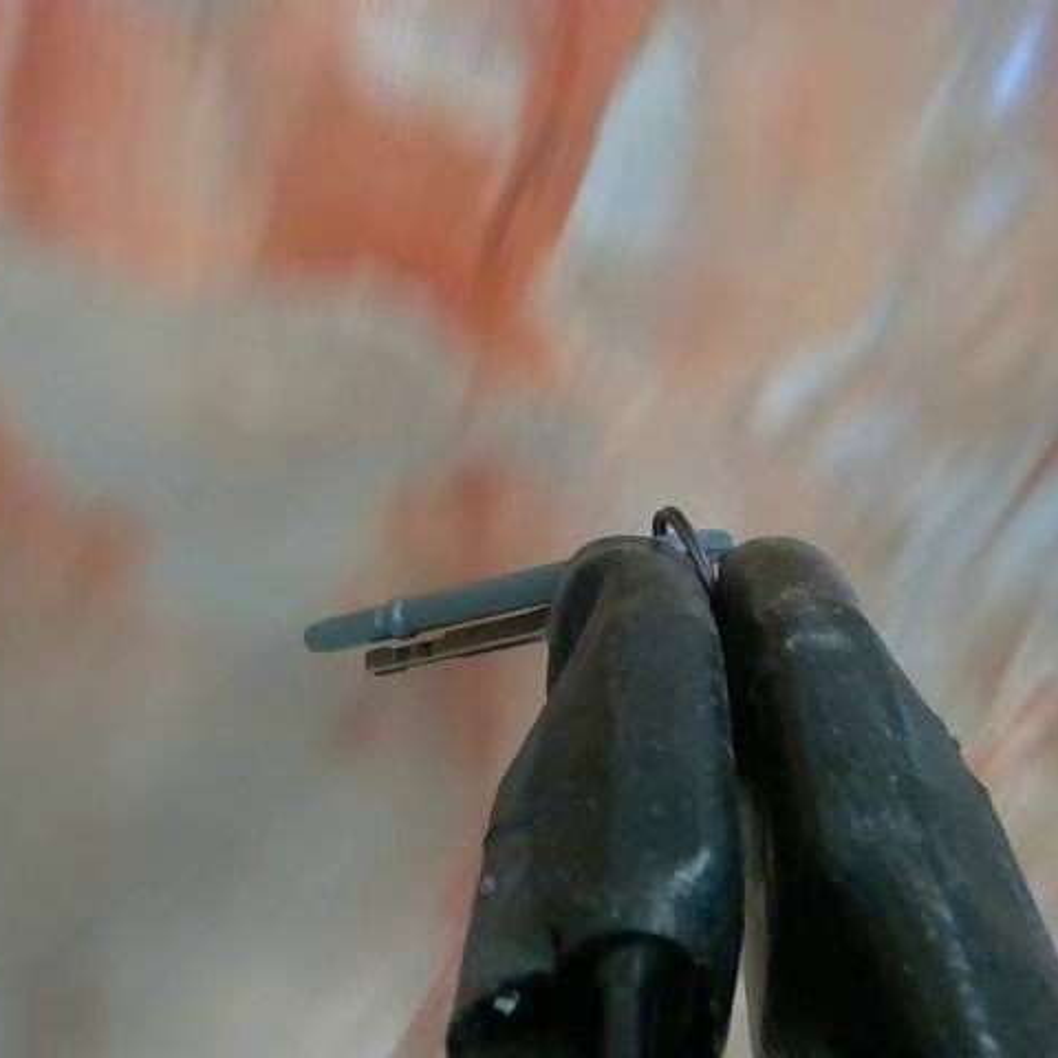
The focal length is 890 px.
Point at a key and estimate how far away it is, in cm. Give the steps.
Location: (477, 622)
Endpoints: (433, 594), (448, 657)
Size in pixels = √((448 - 433)² + (657 - 594)²) = 65 px
Physical size ≈ 1.1 cm
Depth = focal length · physical size / size in pixels = 890 · 1.1 / 65 = 15.1 cm
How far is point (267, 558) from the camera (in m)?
0.14
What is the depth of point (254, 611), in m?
0.14
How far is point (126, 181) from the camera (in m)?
0.10
